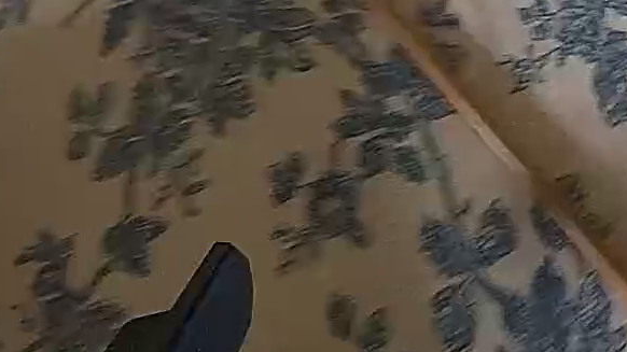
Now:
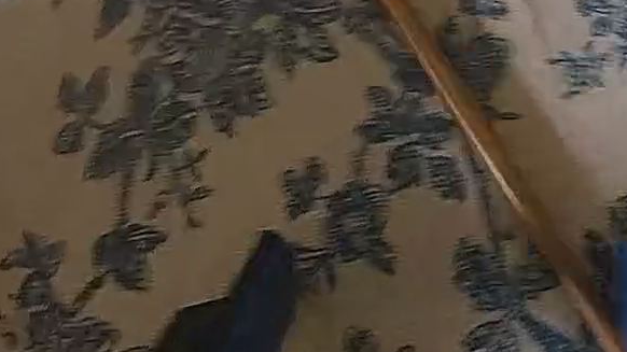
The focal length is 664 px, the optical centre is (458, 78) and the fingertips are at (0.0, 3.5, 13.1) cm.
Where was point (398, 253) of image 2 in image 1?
[370, 230]
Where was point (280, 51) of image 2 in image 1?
[263, 63]
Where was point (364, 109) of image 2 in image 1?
[338, 109]
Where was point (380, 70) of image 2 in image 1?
[350, 76]
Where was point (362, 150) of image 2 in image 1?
[337, 143]
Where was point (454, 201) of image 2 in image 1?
[416, 184]
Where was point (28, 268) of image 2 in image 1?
[43, 261]
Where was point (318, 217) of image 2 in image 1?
[300, 203]
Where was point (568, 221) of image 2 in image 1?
[518, 198]
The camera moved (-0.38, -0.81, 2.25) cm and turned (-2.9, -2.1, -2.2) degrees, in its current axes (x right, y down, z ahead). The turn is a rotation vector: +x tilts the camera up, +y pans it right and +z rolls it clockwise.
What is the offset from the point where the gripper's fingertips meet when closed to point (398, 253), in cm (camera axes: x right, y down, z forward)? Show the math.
Same point in image 1: (370, 230)
Lens distortion: small
Corrected for the turn = (370, 230) rotated by (2.9, 2.1, 2.2) degrees = (390, 191)
Disparity in y = 191 - 253 = -62 px
Pixels from centre = 191 - 78 = 113 px
Depth = (focal length · move down - pixels from centre · move ahead) / disparity = (664 · (-0.81) - 113 · 2.25) / (-62) = (-537.84 - 254.25) / (-62) = -792.09 / (-62) = 12.8 cm
Right of the camera = (x - centre x) · depth / focal length = (398 - 458) · 12.8 / 664 = -1.2 cm
Down from the camera = (y - centre y) · depth / focal length = (253 - 78) · 12.8 / 664 = 3.4 cm
Offset = (right, down, depth) - fingertips = (-1.2, 3.4, 12.8) - (0.0, 3.5, 13.1) = (-1.2, -0.1, -0.3) cm
Between the fingers? yes
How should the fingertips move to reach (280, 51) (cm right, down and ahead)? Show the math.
Same point in image 1: (263, 63)
Lens distortion: small
Corrected for the turn = (263, 63) rotated by (2.9, 2.1, 2.2) degrees = (290, 23)
Disparity in y = 23 - 51 = -28 px
Pixels from centre = 23 - 78 = -55 px
Depth = (focal length · move down - pixels from centre · move ahead) / disparity = (664 · (-0.81) - (-55) · 2.25) / (-28) = (-537.84 - (-123.75)) / (-28) = -414.09 / (-28) = 14.8 cm
Right of the camera = (x - centre x) · depth / focal length = (280 - 458) · 14.8 / 664 = -4.0 cm
Down from the camera = (y - centre y) · depth / focal length = (51 - 78) · 14.8 / 664 = -0.6 cm
Offset = (right, down, depth) - fingertips = (-4.0, -0.6, 14.8) - (0.0, 3.5, 13.1) = (-4.0, -4.1, 1.7) cm
Between the fingers? no
